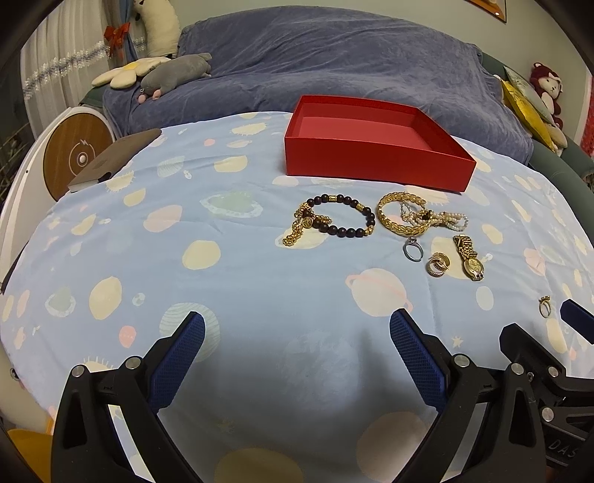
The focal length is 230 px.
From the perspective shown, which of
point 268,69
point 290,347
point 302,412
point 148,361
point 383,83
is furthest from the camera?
point 268,69

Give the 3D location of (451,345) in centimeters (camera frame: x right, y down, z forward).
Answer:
(11.1, 6.9, 12.9)

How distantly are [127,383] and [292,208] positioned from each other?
7.82 inches

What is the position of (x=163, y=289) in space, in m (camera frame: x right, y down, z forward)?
(-0.109, 0.032, 0.162)

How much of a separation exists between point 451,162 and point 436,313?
185 mm

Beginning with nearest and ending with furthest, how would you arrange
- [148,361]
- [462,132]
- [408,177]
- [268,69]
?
[148,361] → [408,177] → [462,132] → [268,69]

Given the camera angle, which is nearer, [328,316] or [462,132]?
[328,316]

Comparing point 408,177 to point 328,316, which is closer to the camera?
point 328,316

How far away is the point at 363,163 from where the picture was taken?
0.788 ft

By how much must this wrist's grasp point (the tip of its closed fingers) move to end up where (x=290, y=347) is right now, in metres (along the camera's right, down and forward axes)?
(-0.005, 0.027, 0.006)

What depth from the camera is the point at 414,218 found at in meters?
0.21

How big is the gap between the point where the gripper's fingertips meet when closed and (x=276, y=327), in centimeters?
2.6

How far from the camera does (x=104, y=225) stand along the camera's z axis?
0.709ft

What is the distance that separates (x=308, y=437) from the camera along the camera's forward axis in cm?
9.9

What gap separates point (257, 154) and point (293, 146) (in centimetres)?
8.6

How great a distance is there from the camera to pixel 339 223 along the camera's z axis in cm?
20.9

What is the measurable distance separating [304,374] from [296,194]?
0.17 metres

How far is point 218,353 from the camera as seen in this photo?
133 mm

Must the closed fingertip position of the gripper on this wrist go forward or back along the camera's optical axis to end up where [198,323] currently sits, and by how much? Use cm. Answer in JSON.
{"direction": "back", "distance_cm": 2.6}

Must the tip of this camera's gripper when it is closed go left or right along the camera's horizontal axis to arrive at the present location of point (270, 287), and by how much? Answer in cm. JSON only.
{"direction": "left", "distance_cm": 2.0}

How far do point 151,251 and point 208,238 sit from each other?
0.06 meters

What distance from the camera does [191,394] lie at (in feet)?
0.37

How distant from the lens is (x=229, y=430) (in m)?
0.10

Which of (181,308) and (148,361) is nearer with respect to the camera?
(148,361)

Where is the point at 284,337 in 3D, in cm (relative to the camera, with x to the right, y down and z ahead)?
(-0.9, 5.6, 14.1)

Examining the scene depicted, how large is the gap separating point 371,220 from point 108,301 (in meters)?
0.25

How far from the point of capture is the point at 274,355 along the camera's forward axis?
5.25 inches
